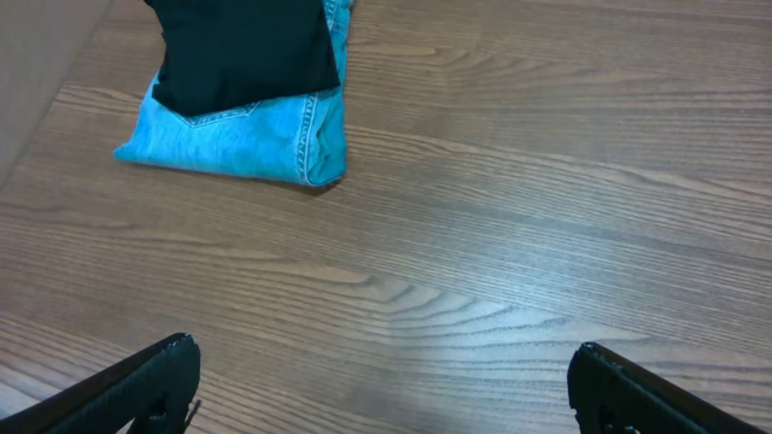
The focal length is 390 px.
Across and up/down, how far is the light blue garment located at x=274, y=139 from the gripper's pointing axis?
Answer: Left 11.6 cm, then down 3.2 cm.
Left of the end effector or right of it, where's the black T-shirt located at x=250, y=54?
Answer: Left.
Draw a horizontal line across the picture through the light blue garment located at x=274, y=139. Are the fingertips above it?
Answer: No.
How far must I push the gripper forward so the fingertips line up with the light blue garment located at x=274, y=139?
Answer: 32.6 cm.
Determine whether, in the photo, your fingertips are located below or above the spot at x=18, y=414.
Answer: Above.
